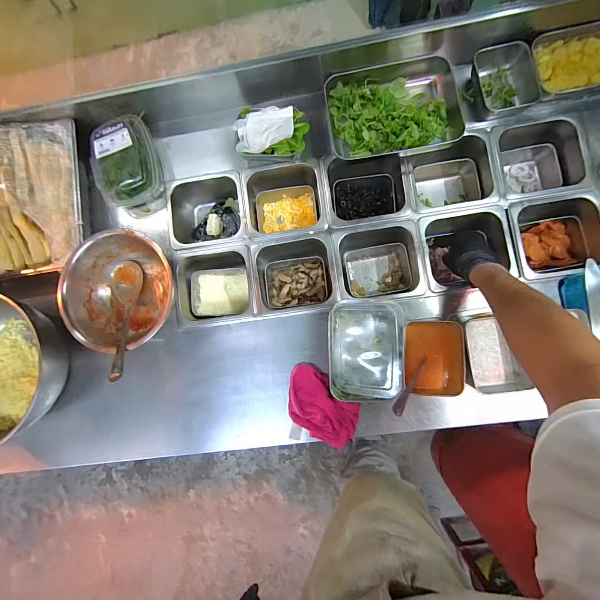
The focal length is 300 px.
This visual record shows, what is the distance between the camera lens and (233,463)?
1390mm

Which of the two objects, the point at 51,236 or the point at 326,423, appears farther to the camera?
the point at 51,236

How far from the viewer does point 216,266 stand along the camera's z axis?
74.1 cm

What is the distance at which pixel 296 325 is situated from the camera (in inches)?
24.49

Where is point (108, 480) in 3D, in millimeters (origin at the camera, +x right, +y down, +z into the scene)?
(-912, 860, 1432)

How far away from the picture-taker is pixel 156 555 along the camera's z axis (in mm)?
1400

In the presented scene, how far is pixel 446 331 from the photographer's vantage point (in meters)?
0.547

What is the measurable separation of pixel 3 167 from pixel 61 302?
299mm

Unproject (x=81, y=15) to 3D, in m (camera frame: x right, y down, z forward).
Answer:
(-1.032, -1.348, 1.452)

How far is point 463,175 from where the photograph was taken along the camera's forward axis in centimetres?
69.0

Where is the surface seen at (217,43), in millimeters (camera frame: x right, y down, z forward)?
(-430, -1348, 1598)

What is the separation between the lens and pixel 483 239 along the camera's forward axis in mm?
636

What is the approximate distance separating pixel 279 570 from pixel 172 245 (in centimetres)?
151.1

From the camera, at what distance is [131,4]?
149.4 centimetres

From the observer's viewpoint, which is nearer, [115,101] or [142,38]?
[115,101]

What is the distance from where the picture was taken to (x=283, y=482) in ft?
4.530

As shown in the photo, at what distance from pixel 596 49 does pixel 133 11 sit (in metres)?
1.922

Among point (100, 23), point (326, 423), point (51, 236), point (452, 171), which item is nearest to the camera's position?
point (326, 423)

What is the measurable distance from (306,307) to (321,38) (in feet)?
5.326

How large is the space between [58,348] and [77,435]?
0.672 ft

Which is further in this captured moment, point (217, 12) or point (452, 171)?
point (217, 12)

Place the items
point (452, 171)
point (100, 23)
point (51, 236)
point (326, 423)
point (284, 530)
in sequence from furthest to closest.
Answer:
point (100, 23) → point (284, 530) → point (452, 171) → point (51, 236) → point (326, 423)

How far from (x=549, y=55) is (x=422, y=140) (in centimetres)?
30.2
